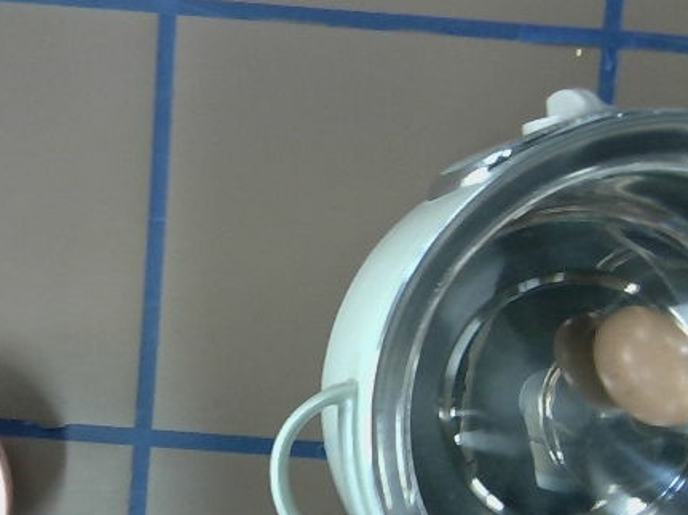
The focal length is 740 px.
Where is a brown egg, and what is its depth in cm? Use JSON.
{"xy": [652, 370], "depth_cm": 33.6}
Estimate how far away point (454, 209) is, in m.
0.276
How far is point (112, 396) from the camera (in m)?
0.399
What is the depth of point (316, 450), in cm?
40.1
